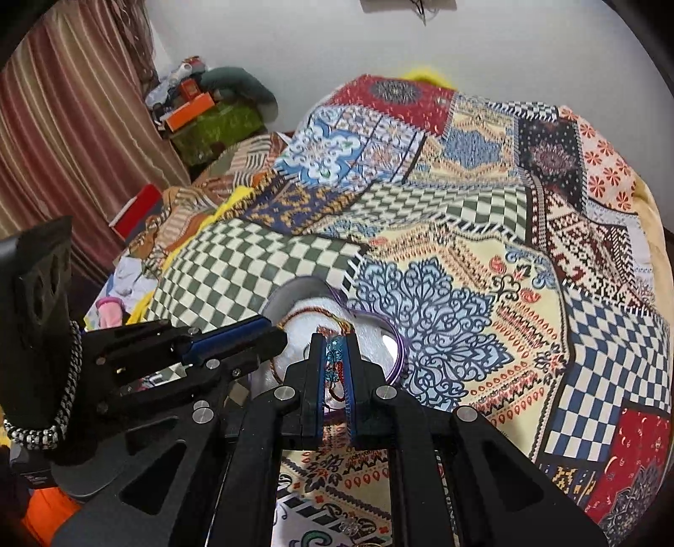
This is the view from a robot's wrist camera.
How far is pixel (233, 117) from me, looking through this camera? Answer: Estimated at 122.1 cm.
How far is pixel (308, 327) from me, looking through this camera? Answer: Estimated at 17.0 cm.
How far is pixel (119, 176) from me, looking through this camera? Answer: Estimated at 114.6 cm.
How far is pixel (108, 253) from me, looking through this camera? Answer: Estimated at 119.9 cm.
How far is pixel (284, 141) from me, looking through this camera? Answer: Estimated at 79.4 cm.
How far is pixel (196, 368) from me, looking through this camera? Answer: Estimated at 10.7 cm.
